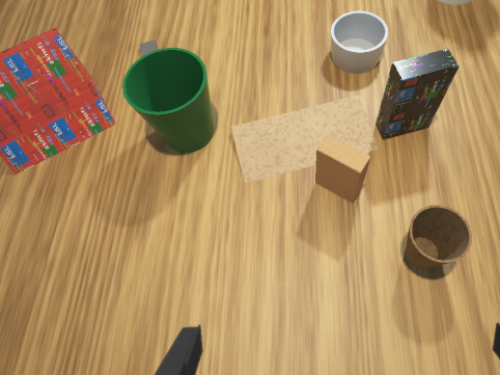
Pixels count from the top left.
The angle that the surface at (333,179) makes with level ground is 90°.
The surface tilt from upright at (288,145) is 82°.
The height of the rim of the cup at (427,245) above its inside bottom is 5.5 centimeters.
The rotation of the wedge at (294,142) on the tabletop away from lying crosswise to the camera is 12°.
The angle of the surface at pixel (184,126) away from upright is 8°.
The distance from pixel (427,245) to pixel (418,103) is 14.0 centimeters.
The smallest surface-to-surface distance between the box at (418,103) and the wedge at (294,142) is 0.8 centimeters.
